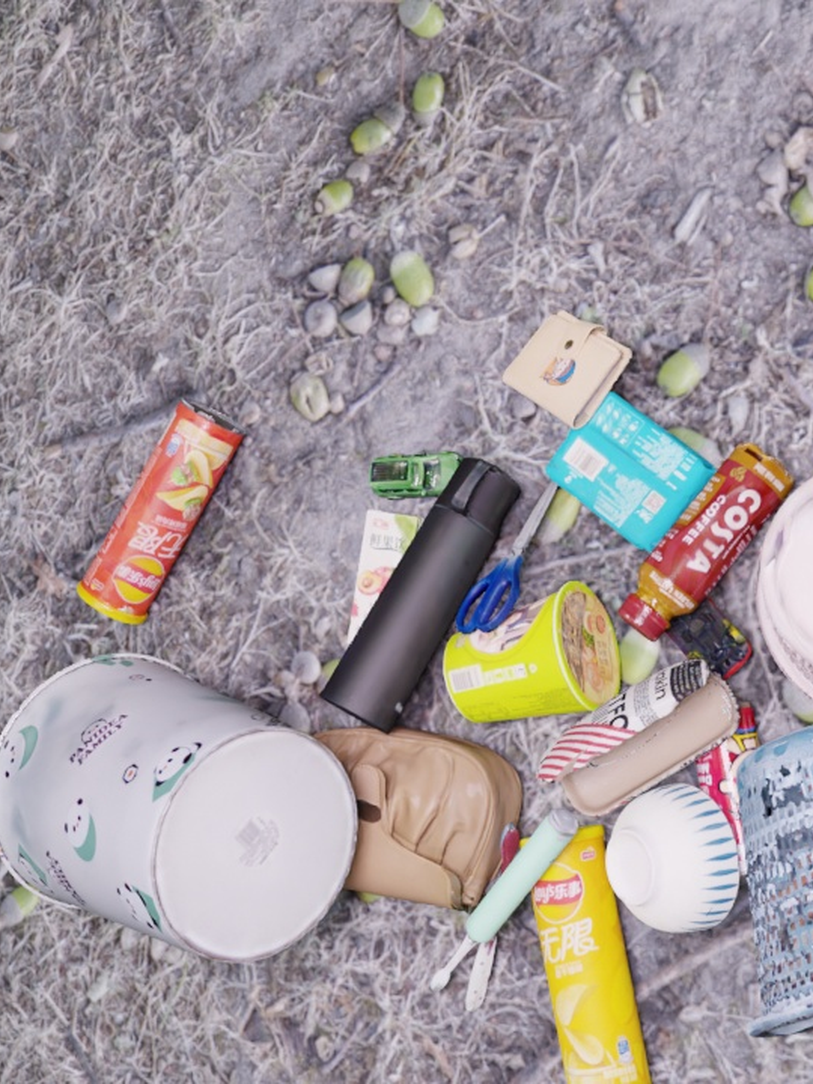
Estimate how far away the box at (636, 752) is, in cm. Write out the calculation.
Endpoints: (562, 790), (727, 684)
Real size ~ 15.4 cm
Size in pixels = sqrt((727 - 562)**2 + (790 - 684)**2) = 196 px
Focal length ~ 1380 px
Distance = focal length * real size / size in pixels = 1380 * 15.4 / 196 = 108.4 cm
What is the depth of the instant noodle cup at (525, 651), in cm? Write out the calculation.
Endpoints: (442, 656), (619, 656)
Real size ~ 14.9 cm
Size in pixels = 619 - 442 = 177 px
Distance = focal length * real size / size in pixels = 1380 * 14.9 / 177 = 116.2 cm
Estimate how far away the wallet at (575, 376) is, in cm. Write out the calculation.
Endpoints: (599, 325), (538, 406)
Real size ~ 8.8 cm
Size in pixels = sqrt((599 - 538)**2 + (406 - 325)**2) = 101 px
Distance = focal length * real size / size in pixels = 1380 * 8.8 / 101 = 120.2 cm
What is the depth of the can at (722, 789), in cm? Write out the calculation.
Endpoints: (755, 713), (740, 872)
Real size ~ 12.8 cm
Size in pixels = sqrt((755 - 740)**2 + (872 - 713)**2) = 160 px
Distance = focal length * real size / size in pixels = 1380 * 12.8 / 160 = 110.4 cm
